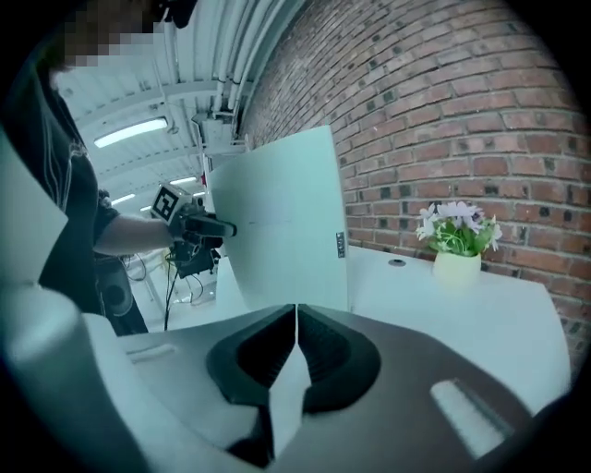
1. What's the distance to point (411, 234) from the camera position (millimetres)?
416
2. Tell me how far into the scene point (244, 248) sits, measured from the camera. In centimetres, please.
26.2
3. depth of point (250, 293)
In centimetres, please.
29.3
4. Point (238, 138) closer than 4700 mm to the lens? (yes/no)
Yes
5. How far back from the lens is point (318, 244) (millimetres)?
203
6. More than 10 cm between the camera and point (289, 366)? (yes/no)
Yes
